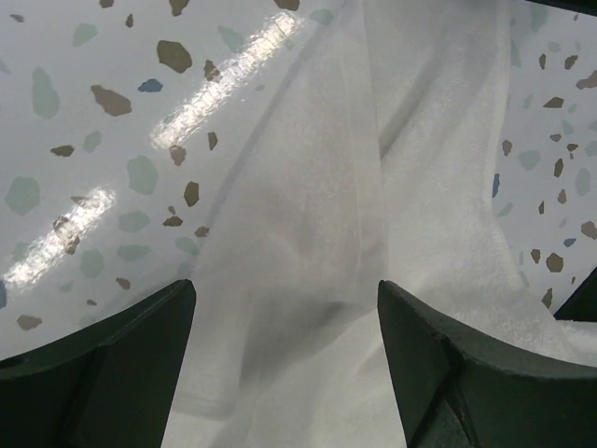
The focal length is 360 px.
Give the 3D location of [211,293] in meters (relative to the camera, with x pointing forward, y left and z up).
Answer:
(0.217, 0.056, -0.040)

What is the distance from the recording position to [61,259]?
0.634 ft

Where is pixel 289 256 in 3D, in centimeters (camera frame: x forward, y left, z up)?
(22.6, 0.9, -1.8)

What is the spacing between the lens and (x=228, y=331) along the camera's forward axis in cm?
22.3

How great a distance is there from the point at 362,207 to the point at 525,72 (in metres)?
0.153

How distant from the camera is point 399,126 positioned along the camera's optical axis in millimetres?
233

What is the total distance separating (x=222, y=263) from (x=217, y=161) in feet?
0.195

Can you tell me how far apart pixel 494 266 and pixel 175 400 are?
235 millimetres

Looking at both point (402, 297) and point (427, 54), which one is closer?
point (402, 297)

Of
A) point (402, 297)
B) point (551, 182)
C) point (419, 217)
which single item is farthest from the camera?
point (551, 182)

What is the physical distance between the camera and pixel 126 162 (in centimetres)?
19.5

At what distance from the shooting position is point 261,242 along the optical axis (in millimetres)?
220

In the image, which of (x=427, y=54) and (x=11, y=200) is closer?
(x=11, y=200)

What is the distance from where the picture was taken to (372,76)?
0.732 feet

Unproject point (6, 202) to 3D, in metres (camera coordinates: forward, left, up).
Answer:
(0.183, 0.152, 0.013)

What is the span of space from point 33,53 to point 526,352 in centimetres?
23.5

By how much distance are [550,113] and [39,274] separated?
1.135 feet

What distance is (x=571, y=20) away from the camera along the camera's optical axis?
0.255m

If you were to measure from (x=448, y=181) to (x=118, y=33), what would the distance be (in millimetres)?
215

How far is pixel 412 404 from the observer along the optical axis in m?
0.103

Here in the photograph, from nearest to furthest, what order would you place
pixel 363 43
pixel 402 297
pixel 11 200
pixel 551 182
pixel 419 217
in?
1. pixel 402 297
2. pixel 11 200
3. pixel 363 43
4. pixel 419 217
5. pixel 551 182

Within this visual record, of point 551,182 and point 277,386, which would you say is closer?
point 277,386

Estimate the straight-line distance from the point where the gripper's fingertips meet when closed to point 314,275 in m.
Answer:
0.086

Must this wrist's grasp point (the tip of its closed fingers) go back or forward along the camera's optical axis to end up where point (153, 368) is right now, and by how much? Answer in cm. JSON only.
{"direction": "back", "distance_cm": 4.2}

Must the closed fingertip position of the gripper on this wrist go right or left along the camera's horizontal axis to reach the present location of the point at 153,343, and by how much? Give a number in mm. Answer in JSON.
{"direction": "left", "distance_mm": 36}

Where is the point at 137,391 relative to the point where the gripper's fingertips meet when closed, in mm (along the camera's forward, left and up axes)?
(-52, 36, -20)

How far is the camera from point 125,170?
0.195 meters
